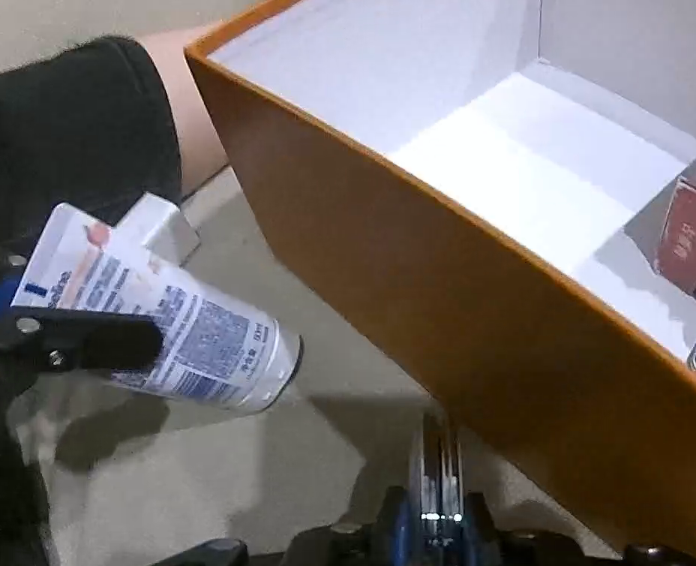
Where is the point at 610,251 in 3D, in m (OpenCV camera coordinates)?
(0.118, -0.017, 0.234)

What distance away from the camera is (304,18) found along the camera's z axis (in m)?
0.206

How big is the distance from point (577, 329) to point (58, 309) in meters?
0.136

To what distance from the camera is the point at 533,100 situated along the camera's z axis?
300 mm

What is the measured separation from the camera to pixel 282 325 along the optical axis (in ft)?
0.765

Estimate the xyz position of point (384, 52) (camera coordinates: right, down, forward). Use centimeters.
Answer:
(1.3, -10.8, 24.4)

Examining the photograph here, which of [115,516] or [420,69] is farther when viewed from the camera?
[420,69]

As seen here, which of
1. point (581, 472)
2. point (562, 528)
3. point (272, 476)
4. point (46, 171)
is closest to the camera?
point (581, 472)

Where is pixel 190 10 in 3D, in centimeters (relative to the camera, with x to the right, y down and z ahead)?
(-11.5, -19.3, 35.0)

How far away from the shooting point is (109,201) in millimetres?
278

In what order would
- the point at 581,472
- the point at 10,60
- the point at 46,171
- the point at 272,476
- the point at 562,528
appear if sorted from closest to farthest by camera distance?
the point at 581,472 → the point at 562,528 → the point at 272,476 → the point at 46,171 → the point at 10,60

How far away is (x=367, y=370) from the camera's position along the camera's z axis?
229 mm

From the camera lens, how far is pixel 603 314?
9.3 centimetres

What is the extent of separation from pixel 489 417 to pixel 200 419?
0.413ft

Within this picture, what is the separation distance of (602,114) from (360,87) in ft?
0.463

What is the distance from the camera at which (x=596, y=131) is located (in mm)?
279

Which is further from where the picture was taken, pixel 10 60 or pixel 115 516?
pixel 10 60

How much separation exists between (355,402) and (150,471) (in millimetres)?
97

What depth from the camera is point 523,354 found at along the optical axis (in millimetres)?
130

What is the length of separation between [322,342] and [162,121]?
149 millimetres

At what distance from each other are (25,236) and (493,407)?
23.5 centimetres

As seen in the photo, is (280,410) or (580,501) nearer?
(580,501)

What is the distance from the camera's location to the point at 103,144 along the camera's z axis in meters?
0.267
